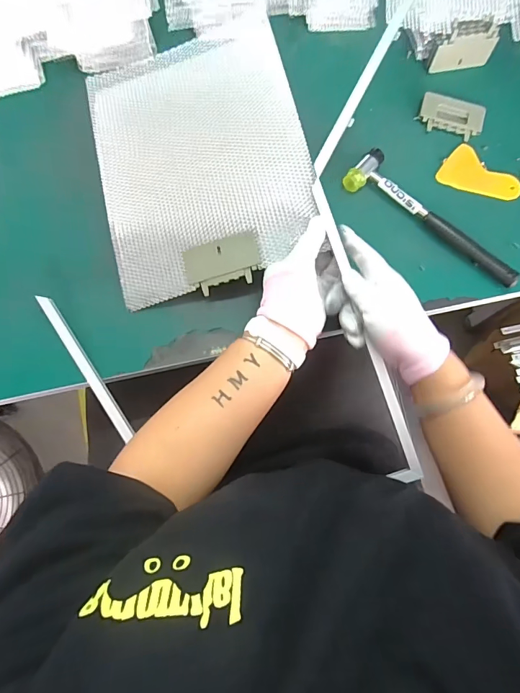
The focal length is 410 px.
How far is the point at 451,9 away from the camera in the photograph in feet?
1.800

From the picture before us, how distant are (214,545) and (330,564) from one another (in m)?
0.074

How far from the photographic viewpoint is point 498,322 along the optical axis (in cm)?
116.6

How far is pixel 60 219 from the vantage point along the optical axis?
502 millimetres

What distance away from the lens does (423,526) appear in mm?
301

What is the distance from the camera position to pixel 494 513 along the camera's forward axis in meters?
0.381

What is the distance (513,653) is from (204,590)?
16.8 cm

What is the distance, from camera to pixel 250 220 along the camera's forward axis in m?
0.468

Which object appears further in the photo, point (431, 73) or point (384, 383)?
point (431, 73)

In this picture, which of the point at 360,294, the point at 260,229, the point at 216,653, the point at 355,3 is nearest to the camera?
the point at 216,653

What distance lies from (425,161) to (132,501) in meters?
0.541

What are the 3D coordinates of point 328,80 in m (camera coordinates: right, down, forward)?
(0.098, -0.381, 0.589)

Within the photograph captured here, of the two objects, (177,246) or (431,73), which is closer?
(177,246)

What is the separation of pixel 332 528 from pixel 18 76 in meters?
0.688

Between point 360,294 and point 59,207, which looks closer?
point 360,294

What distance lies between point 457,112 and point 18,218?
58.7cm

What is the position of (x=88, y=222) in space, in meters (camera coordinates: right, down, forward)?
(-0.210, -0.151, 0.502)

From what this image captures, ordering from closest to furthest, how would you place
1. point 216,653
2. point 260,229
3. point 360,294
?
1. point 216,653
2. point 360,294
3. point 260,229

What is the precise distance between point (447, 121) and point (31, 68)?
57.2cm

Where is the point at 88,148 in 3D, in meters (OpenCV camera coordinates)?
(-0.217, -0.250, 0.519)

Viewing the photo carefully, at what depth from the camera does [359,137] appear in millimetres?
558

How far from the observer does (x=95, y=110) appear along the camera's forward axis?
53.2cm

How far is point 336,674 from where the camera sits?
204 millimetres
